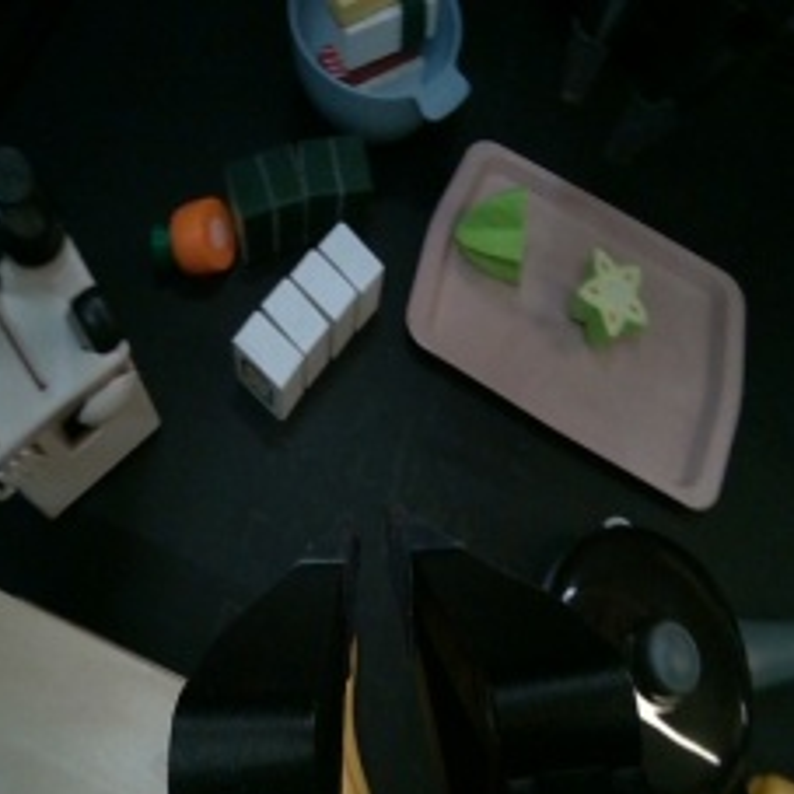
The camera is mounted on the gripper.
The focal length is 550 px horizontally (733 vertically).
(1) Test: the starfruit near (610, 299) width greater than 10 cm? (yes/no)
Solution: No
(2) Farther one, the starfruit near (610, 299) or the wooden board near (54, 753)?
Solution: My answer is the starfruit.
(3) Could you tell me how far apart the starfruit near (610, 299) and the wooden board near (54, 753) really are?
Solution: The distance is about 13 in.
